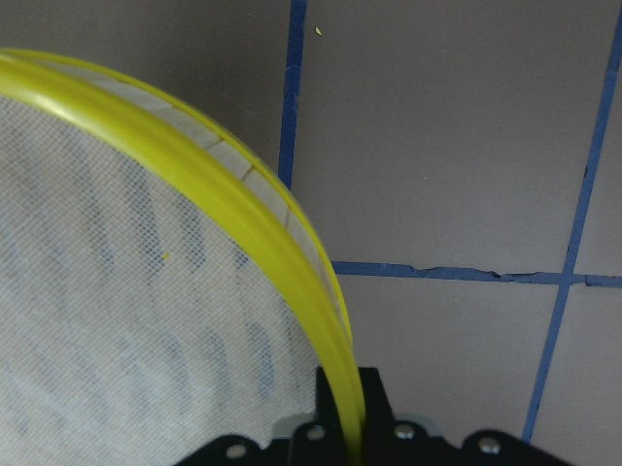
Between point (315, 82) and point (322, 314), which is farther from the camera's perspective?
point (315, 82)

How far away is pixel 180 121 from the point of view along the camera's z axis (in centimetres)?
11.8

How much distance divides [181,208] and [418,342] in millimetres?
267

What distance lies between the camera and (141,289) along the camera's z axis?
16.0 cm

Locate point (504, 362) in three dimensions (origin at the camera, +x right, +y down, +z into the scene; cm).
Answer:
(16.0, 10.7, 37.5)

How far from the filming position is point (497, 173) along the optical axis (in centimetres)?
33.2

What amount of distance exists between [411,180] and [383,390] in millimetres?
211

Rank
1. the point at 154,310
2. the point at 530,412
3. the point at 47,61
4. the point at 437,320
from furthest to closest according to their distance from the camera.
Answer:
the point at 530,412
the point at 437,320
the point at 154,310
the point at 47,61

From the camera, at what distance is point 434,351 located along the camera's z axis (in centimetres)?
36.3

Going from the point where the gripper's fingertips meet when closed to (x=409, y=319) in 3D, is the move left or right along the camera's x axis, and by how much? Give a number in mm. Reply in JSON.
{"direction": "right", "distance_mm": 64}

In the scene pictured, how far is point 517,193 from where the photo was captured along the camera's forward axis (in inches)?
13.32

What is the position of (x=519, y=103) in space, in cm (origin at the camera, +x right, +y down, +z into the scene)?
(14.8, -9.4, 32.1)

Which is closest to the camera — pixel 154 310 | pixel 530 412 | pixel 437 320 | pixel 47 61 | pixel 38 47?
pixel 47 61

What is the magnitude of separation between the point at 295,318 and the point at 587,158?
295 millimetres

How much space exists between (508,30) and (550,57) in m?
0.038

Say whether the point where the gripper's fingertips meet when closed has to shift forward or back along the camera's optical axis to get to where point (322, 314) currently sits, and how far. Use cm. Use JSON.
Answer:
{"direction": "back", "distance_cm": 4.4}

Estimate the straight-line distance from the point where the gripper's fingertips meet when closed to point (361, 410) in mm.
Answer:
38

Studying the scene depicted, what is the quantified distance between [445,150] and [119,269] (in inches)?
9.57

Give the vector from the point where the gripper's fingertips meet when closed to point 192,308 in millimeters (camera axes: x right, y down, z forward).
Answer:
(-55, -31, 1)

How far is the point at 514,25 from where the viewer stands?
1.007 ft

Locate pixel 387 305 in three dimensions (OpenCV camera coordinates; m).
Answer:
(0.058, 0.054, 0.347)

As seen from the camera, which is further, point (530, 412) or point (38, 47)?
point (530, 412)

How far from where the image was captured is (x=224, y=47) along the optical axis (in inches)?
11.20

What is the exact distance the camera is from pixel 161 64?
282mm

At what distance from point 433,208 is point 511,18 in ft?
0.453

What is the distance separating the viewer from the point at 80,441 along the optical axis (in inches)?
7.31

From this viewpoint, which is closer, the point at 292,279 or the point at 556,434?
the point at 292,279
